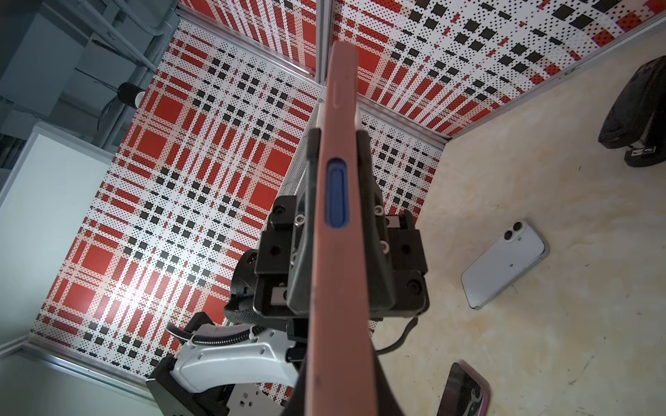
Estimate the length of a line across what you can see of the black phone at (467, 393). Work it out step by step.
Physical size ≈ 6.9 cm
Opposite edges: (444, 386), (489, 400)
Size in the image = √((489 - 444)² + (400 - 386)²) = 47 px
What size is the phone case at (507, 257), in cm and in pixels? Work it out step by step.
Physical size ≈ 14.6 cm
Opposite edges: (465, 292), (538, 232)
Size in the image = √((538 - 465)² + (292 - 232)²) = 94 px
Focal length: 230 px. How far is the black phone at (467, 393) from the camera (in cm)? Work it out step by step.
Depth = focal length × physical size / size in the image = 230 × 6.9 / 47 = 33.8 cm
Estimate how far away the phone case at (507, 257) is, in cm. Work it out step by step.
Depth = focal length × physical size / size in the image = 230 × 14.6 / 94 = 35.7 cm
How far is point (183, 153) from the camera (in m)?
0.73
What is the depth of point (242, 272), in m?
0.21
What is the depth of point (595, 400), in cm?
21.3
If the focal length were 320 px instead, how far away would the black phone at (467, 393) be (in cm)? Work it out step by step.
Depth = focal length × physical size / size in the image = 320 × 6.9 / 47 = 47.0 cm
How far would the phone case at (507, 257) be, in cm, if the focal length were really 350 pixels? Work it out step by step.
Depth = focal length × physical size / size in the image = 350 × 14.6 / 94 = 54.4 cm
